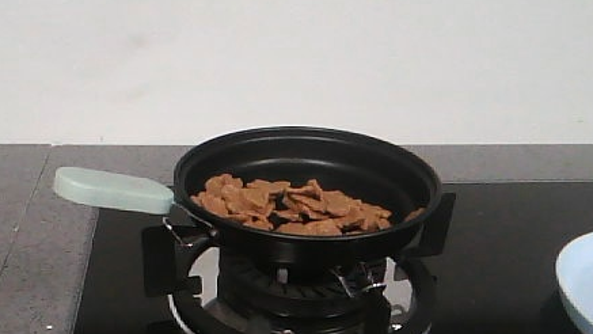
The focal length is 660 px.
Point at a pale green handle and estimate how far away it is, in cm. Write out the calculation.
Pixel: (83, 186)
Edges: (55, 181), (173, 201)
Span in the image = √((173 − 55)² + (201 − 181)²) = 120 px
Real span ≈ 6.1 cm
Depth = focal length × real span / span in the image = 660 × 6.1 / 120 = 33.5 cm
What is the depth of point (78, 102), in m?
0.651
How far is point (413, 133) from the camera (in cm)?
70.0
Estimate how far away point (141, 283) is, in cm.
46.5
